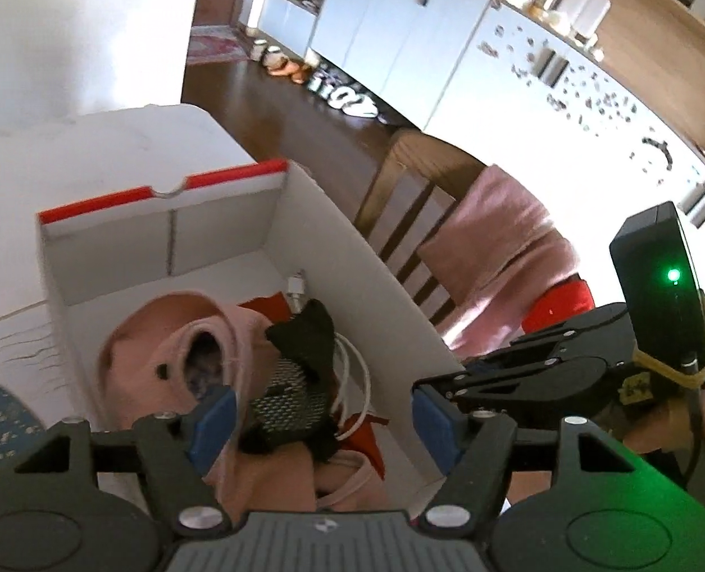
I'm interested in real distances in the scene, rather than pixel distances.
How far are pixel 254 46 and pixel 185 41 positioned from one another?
1.450 metres

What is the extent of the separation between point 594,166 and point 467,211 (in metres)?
1.191

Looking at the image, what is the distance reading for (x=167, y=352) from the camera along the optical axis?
0.238 meters

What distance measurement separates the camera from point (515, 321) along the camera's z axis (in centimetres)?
60.8

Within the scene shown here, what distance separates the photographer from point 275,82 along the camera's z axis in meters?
2.251

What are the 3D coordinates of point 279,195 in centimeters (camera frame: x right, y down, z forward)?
(-6.3, -7.9, 35.8)

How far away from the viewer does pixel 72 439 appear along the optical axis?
0.073m

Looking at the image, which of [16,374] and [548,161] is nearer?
[16,374]

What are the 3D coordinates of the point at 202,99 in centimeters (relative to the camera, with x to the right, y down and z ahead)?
(-74.6, -95.5, 189.2)

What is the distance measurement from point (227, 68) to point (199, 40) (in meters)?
0.418

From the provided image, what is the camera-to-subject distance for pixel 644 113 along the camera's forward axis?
3.992 ft

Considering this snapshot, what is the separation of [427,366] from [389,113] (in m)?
2.161

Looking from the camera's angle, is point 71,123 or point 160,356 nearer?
point 160,356

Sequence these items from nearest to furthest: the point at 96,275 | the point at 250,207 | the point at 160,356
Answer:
the point at 160,356 < the point at 96,275 < the point at 250,207

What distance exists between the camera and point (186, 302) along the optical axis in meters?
0.266

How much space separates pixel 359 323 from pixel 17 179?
1.331ft

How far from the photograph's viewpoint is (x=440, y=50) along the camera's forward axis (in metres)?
1.730

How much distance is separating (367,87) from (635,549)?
2373 millimetres

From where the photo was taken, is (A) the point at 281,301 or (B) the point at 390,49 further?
(B) the point at 390,49

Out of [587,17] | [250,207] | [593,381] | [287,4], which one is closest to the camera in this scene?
[593,381]

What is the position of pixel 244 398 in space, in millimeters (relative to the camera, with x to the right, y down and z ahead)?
(-62, 65, 233)

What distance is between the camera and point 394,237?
2.576 ft

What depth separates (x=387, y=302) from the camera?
0.966ft
